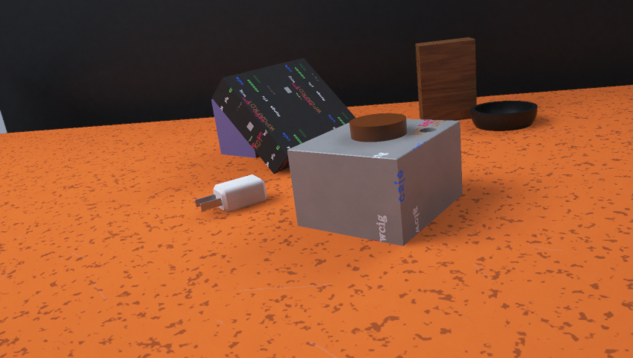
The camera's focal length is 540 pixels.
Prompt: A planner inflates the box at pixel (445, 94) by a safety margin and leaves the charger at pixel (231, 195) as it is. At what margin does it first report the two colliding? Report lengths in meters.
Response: 0.265 m

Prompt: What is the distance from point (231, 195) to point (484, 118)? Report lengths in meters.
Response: 0.299 m

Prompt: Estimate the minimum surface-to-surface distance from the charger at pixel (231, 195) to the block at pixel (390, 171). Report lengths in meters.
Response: 0.057 m

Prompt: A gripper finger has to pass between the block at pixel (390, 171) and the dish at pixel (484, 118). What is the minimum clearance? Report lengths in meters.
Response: 0.182 m

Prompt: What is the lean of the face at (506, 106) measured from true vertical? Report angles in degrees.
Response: 6°

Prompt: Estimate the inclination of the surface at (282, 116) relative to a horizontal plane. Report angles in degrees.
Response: 47°

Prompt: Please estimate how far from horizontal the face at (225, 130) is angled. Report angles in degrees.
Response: 90°

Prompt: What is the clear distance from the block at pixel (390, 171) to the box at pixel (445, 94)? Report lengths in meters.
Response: 0.210 m

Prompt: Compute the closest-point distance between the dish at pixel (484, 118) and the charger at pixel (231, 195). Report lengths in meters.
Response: 0.266 m

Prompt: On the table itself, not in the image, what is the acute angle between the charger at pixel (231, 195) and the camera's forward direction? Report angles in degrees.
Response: 61°

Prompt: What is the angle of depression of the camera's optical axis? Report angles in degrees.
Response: 18°

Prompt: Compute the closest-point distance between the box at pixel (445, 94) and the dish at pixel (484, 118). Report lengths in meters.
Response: 0.011 m

